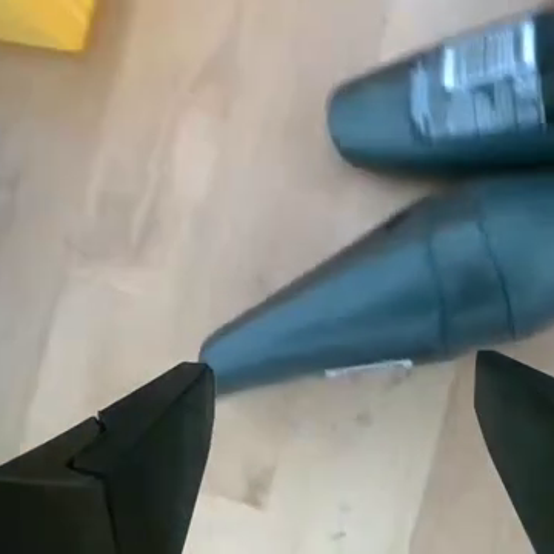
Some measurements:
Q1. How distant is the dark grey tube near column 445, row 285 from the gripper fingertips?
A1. 1.3 inches

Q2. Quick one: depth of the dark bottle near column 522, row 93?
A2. 4.7 inches

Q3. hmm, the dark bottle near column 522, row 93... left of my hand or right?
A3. right

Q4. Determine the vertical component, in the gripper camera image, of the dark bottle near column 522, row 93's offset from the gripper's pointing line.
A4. up 2.3 inches

